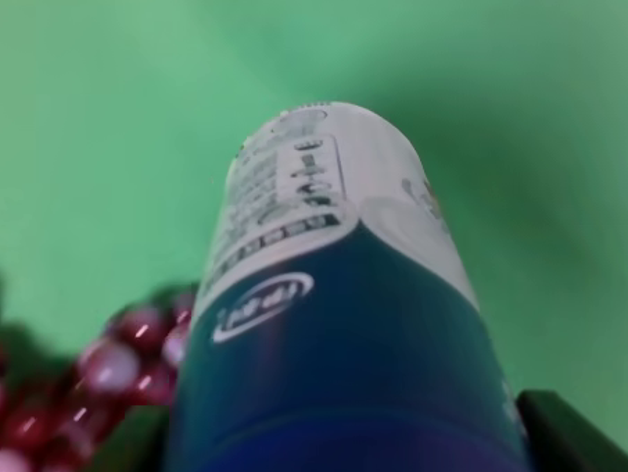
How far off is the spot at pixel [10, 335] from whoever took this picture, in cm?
33.4
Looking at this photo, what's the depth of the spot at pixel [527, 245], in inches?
15.9
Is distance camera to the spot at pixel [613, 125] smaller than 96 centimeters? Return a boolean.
true
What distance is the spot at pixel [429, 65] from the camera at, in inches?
15.1
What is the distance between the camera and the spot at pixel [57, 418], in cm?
30.2
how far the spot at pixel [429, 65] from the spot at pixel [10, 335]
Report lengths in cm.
21.3
